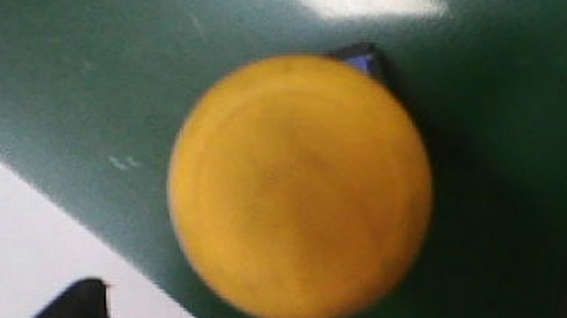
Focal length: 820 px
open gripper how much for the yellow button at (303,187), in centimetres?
4 centimetres
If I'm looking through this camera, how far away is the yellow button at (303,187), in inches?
5 inches
